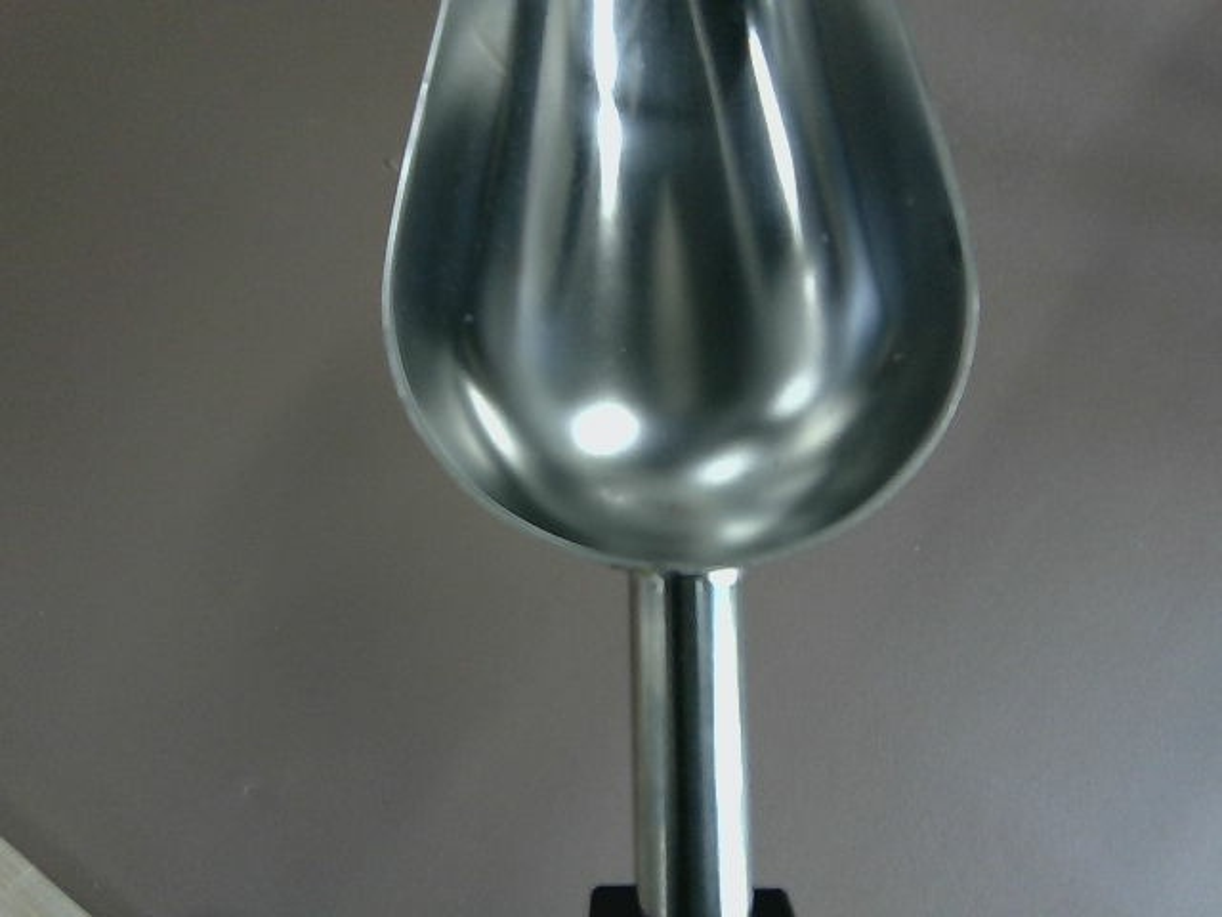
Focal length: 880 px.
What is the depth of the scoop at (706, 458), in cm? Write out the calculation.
Real span ≈ 8.8 cm
Opposite edges: (440, 458), (921, 458)
Apparent span = 921 - 440 = 481 px
Distance = focal length · real span / apparent span = 880 · 8.8 / 481 = 16.1 cm
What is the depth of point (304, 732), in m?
0.31
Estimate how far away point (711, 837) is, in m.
0.11
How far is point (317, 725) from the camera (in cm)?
31.1
